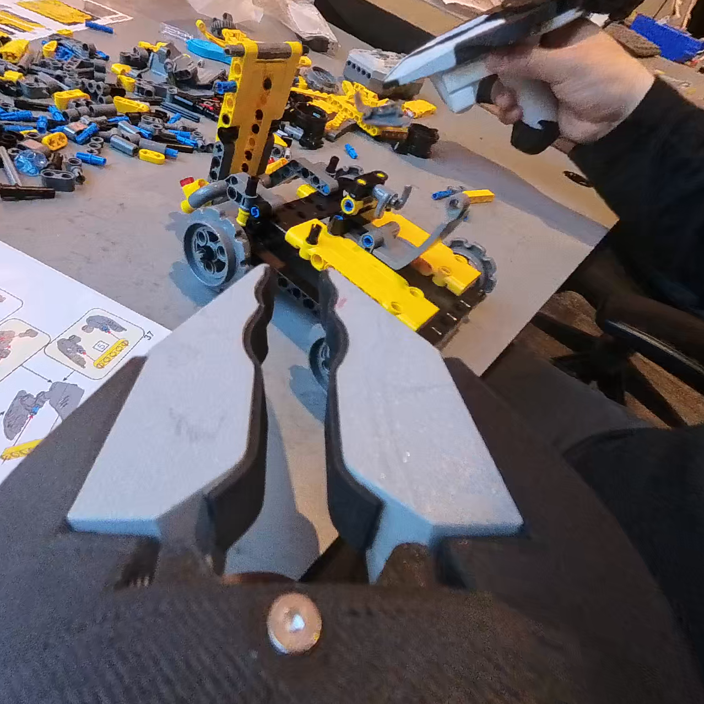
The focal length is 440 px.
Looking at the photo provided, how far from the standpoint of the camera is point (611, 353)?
1099mm

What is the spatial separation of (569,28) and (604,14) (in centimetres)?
3.4

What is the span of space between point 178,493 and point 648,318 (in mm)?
481

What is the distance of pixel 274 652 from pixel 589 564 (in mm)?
43

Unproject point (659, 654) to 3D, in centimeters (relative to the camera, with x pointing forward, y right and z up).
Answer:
(5.9, 3.4, -3.4)

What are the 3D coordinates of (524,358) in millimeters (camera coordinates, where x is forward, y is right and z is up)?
(438, 155, -4)

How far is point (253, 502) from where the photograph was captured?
0.253 ft

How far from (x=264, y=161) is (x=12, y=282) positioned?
0.486ft

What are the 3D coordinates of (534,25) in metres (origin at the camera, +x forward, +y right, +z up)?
(0.335, 0.135, 0.249)

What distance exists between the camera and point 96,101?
273mm

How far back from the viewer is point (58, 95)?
0.819ft

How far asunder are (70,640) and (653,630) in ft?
0.22

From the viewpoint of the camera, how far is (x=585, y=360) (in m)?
1.18

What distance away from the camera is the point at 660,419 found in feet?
4.35

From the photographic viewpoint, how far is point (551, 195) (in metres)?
0.47

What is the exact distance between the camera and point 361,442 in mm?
79

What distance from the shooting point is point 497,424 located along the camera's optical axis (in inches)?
3.34
